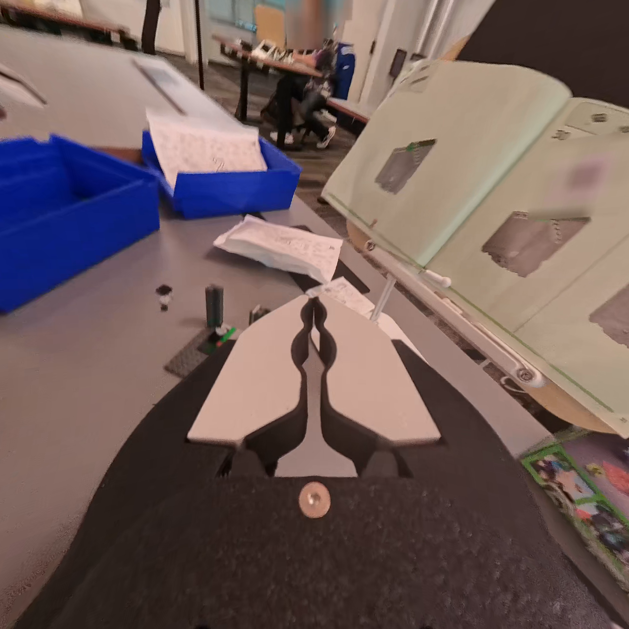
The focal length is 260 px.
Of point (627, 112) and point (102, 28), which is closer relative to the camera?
point (627, 112)

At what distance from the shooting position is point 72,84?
0.823 m

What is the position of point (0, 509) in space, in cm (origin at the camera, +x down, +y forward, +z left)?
(15.9, 21.4, 25.5)

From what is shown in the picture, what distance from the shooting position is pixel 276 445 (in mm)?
69

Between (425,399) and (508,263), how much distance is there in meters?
0.222

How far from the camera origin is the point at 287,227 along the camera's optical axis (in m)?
0.619

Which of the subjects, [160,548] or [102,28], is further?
[102,28]

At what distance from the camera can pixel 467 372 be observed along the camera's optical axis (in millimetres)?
442

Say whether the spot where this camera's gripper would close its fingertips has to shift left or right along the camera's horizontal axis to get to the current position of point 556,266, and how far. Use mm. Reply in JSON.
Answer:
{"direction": "right", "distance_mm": 196}

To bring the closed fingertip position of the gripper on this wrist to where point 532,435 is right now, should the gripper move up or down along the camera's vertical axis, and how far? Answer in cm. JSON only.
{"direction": "down", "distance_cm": 18.6}

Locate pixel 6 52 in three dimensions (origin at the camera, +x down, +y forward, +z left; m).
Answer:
(-0.856, 0.864, 1.007)

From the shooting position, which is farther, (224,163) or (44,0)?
(44,0)

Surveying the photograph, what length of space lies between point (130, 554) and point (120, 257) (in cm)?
50.5

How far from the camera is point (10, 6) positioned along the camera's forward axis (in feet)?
5.218

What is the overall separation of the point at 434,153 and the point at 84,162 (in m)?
0.580

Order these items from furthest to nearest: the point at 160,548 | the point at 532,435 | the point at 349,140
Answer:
the point at 349,140
the point at 532,435
the point at 160,548

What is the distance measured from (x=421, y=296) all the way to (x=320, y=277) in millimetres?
228

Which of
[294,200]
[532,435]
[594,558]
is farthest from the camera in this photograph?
[294,200]

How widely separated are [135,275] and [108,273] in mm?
36

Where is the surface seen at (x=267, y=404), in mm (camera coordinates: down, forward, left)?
(25, 72, 13)

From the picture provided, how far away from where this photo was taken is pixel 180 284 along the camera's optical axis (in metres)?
0.426

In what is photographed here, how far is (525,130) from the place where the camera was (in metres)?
0.219

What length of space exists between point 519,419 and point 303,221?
583 mm

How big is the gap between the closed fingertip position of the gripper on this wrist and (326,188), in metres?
0.275

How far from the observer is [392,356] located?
0.290 feet

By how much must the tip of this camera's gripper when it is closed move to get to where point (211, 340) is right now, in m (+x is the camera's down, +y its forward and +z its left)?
(0.045, 0.217, 0.142)

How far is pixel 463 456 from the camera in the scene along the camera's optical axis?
6.0cm
